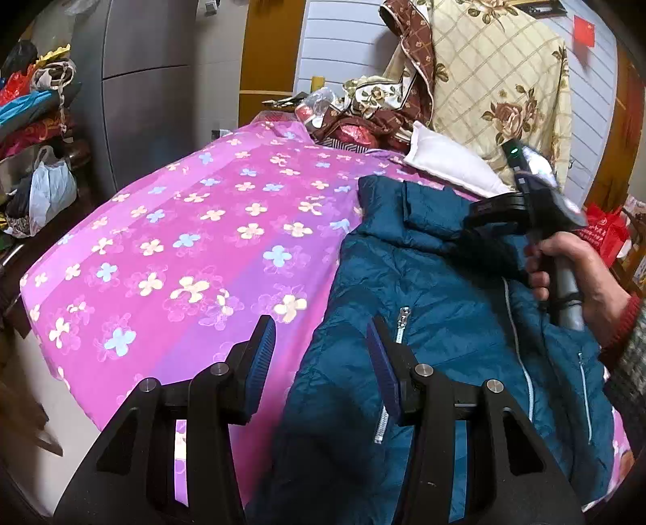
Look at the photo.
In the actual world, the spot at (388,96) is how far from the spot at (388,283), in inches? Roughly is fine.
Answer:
37 inches
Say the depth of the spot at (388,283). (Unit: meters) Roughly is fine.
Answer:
0.29 meters
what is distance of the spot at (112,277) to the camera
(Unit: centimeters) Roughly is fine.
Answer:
26 centimeters
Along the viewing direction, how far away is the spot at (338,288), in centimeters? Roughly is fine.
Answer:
28 centimeters
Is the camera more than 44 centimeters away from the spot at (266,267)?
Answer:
no
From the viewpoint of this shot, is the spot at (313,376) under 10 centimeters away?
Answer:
no
